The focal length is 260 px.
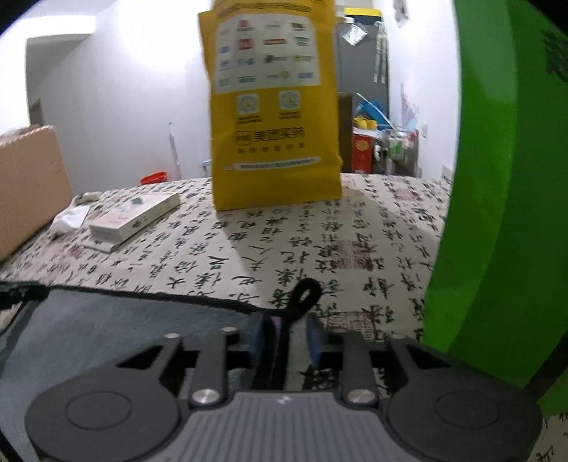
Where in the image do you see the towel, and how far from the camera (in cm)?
(124, 320), 17.5 cm

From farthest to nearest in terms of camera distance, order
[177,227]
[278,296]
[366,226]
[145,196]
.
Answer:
[145,196] → [177,227] → [366,226] → [278,296]

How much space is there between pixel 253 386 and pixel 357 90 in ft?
9.40

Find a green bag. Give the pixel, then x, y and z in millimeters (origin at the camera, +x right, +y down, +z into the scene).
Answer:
(504, 178), at (70, -25, 60)

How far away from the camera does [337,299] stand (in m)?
0.20

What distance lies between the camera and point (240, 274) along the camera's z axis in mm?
231

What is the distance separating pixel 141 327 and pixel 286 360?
0.11 m

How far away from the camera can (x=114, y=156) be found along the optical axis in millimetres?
2488

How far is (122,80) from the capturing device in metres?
2.00

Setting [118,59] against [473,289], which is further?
[118,59]

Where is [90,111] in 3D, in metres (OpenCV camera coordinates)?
(-2.392, -1.772, 2.186)

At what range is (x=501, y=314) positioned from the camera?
0.08m

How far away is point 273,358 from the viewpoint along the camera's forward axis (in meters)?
0.15

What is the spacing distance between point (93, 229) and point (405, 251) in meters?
0.42

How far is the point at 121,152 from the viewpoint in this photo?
246.4cm

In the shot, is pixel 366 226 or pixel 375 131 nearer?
pixel 366 226

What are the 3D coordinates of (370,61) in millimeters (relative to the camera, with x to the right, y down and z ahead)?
(856, -1989, 2043)

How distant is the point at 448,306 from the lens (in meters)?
0.11

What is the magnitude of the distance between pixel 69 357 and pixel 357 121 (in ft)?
7.93
